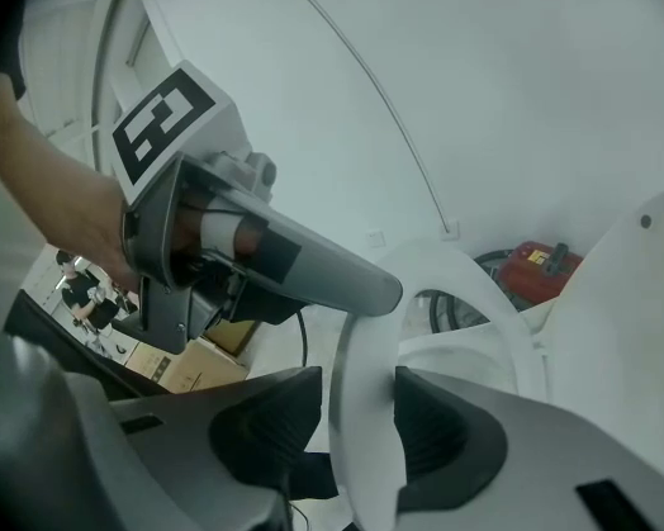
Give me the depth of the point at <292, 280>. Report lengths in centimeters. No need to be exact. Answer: Roughly 8 cm.
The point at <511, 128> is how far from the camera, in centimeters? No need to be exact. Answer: The point at <511, 128> sits about 37 cm away.
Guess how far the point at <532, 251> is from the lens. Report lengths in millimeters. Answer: The depth is 403 mm.
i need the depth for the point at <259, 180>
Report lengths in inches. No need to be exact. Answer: Roughly 5 in.
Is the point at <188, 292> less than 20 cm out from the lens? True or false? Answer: true
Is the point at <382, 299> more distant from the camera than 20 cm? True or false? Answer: false
